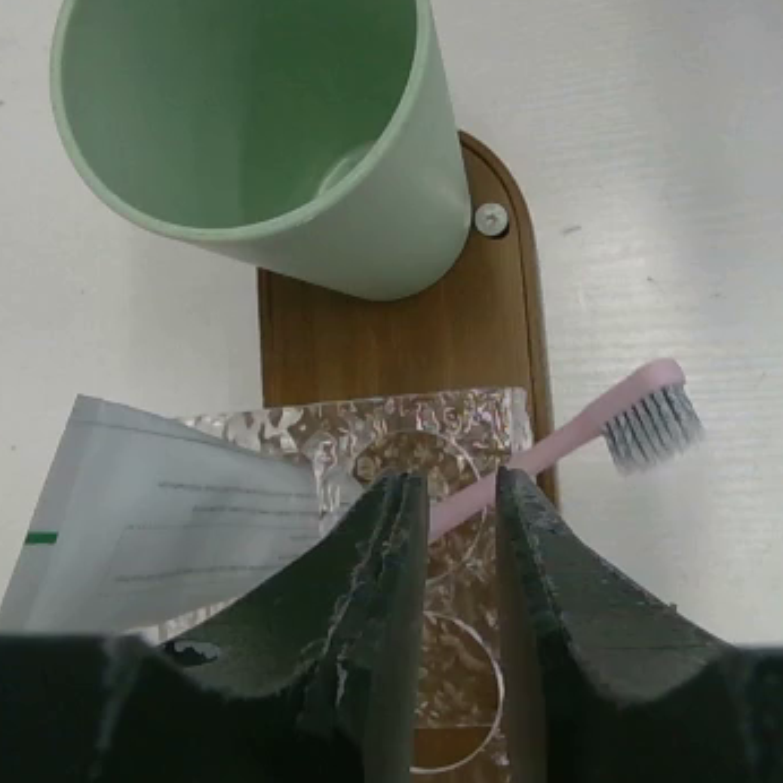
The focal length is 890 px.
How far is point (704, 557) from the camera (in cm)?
30.4
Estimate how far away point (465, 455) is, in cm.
21.8
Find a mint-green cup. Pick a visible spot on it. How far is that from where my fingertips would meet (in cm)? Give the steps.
Where the fingertips would meet: pixel (456, 492), depth ≈ 14.9 cm
Mint-green cup: pixel (252, 98), depth ≈ 26.0 cm
Ahead = object depth - fingertip depth = 26.0 - 14.9 = 11.1 cm
Right of the fingertips ≈ -6.0 cm
Down from the fingertips ≈ -10.2 cm
Straight-line distance = √(ahead² + right² + down²) = √(11.1² + (-6.0)² + (-10.2)²) = 16.2 cm
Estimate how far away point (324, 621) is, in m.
0.083
